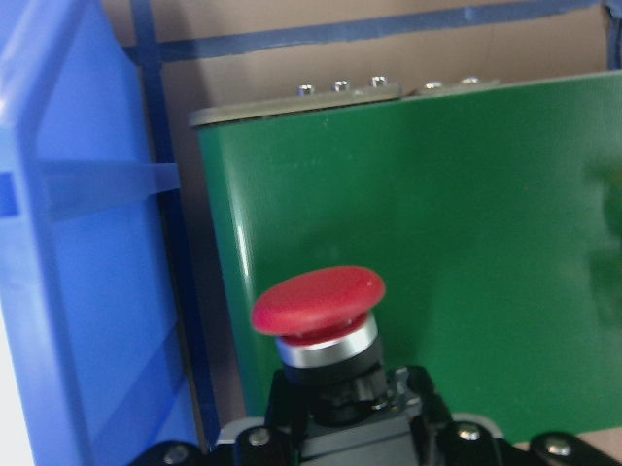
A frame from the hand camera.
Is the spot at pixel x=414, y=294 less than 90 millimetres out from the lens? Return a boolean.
False
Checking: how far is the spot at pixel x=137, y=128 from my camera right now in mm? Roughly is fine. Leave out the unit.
212
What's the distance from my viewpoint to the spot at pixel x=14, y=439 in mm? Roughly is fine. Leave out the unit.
109
